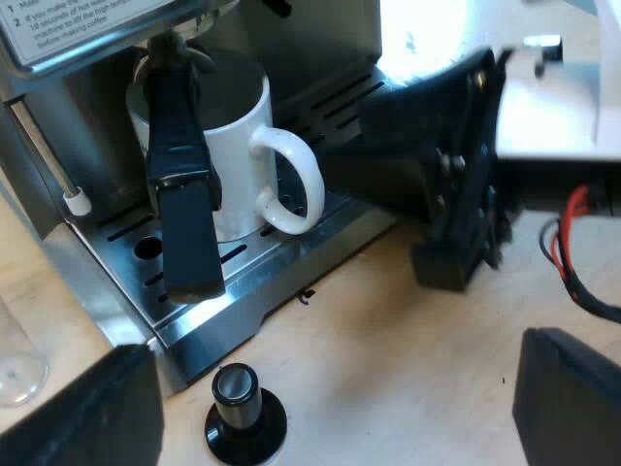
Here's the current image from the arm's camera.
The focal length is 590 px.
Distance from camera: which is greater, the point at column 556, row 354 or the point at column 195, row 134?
The point at column 195, row 134, by depth.
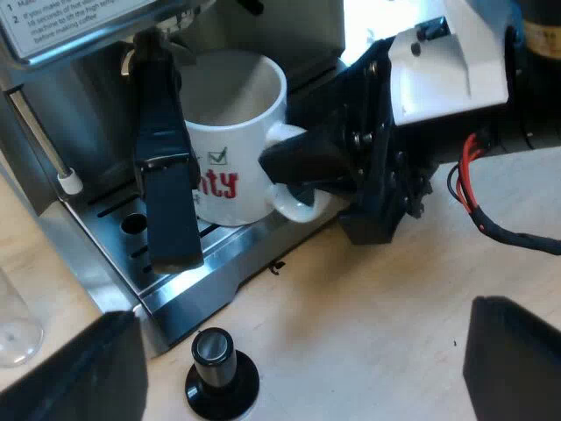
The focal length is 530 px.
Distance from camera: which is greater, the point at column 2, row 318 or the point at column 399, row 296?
The point at column 399, row 296, by depth.
